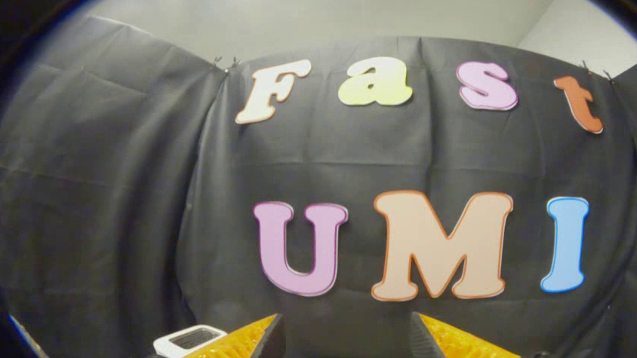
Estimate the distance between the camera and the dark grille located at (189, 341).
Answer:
About 18.3 inches.
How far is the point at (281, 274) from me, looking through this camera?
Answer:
It's about 28.1 inches away.
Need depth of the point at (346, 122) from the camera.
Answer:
It's about 30.9 inches away.
